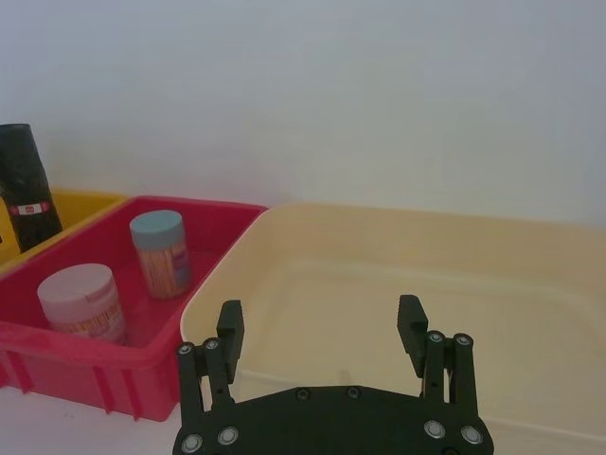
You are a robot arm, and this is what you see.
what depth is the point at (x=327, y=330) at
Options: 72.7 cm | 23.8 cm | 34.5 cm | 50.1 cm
34.5 cm

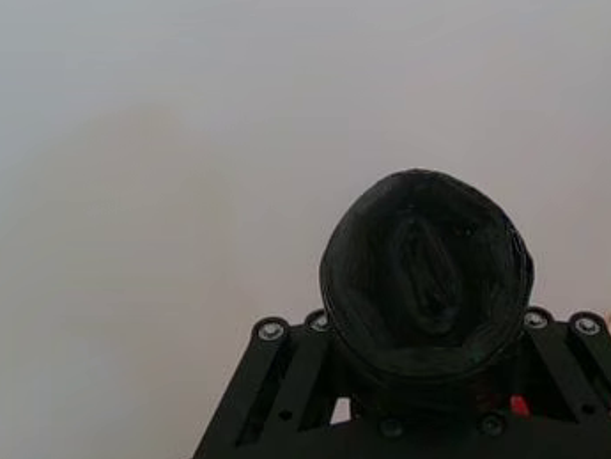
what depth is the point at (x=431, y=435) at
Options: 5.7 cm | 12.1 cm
12.1 cm

